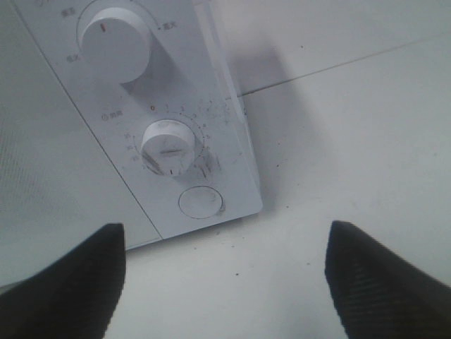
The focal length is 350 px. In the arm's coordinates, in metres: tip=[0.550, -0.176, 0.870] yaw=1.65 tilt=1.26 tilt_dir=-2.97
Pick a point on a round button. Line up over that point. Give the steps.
Round button: pixel (199, 202)
Spot straight below the gripper: below the image
Gap right in the image ≈ -0.044 m
Gap up in the image ≈ 0.119 m
Image right, in the arm's axes = (cos(yaw), sin(yaw)) = (cos(1.65), sin(1.65)) = (-0.079, 0.997)
Image up, in the arm's axes = (-sin(yaw), cos(yaw)) = (-0.997, -0.079)
Move = gap right * image right + gap up * image up = -0.044 * (-0.079, 0.997) + 0.119 * (-0.997, -0.079) = (-0.115, -0.053) m
Target = tip + move = (0.550, -0.176) + (-0.115, -0.053) = (0.435, -0.229) m
Length of the move = sqrt((-0.115)^2 + (-0.053)^2) = 0.127 m
Lined up before moving (within 0.02 m)? 0.127 >= 0.02, so no
